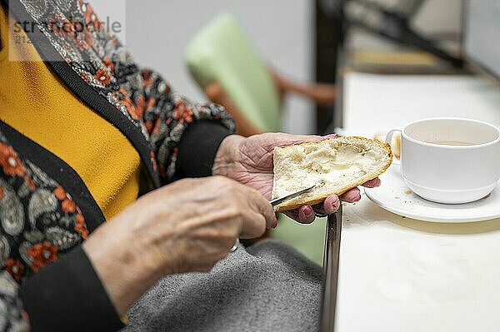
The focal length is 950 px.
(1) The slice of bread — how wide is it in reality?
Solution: 5.8 centimeters.
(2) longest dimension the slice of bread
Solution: 13.1 centimeters.
